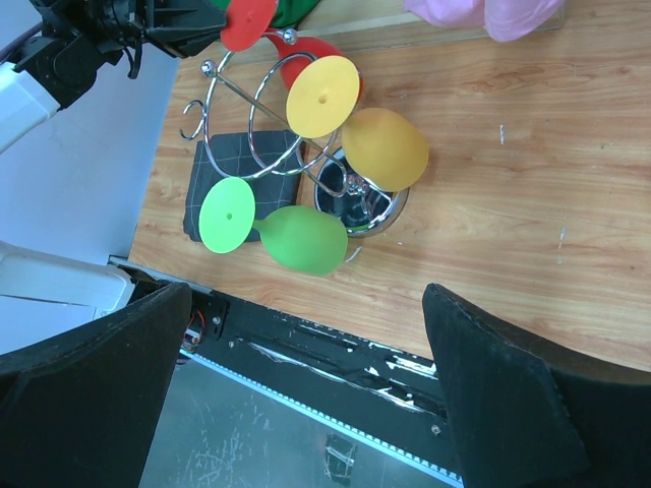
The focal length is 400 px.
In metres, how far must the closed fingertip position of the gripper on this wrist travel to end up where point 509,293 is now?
0.381

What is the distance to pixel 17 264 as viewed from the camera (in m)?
0.464

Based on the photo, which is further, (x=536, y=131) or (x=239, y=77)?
(x=239, y=77)

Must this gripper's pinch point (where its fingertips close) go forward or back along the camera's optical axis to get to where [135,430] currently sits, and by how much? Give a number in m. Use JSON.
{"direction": "back", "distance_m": 0.041}

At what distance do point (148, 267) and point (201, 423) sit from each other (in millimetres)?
342

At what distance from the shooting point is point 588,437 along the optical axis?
60mm

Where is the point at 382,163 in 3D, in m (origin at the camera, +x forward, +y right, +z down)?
(0.412, 0.063, -0.081)

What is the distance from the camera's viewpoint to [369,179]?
442 millimetres

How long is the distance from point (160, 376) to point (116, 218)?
0.898m

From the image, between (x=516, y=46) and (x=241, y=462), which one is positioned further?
(x=241, y=462)

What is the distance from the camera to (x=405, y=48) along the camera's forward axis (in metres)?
0.588

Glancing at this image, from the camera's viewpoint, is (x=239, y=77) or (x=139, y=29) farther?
(x=239, y=77)

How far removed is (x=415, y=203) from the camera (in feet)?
1.762

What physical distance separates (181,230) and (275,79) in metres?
0.344

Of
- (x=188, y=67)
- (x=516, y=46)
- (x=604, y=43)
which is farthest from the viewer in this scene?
(x=188, y=67)

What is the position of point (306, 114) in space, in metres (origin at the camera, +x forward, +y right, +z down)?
(0.349, -0.014, -0.112)

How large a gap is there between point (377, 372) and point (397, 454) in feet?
0.328

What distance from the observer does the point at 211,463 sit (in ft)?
2.099

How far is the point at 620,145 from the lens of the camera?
0.423 metres

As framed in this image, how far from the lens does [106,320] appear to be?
0.343 feet

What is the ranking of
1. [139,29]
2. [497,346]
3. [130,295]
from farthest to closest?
[130,295] > [139,29] > [497,346]

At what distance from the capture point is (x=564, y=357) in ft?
0.261

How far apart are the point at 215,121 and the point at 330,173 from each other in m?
0.330

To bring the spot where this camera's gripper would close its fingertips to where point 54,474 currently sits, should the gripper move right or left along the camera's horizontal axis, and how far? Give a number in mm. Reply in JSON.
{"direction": "left", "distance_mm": 47}

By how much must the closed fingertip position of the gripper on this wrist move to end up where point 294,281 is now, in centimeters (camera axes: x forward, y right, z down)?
(47.2, -3.7, 4.3)

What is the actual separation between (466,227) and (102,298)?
0.513 m

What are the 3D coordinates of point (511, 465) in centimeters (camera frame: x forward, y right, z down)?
(8.4, 4.0, 4.8)
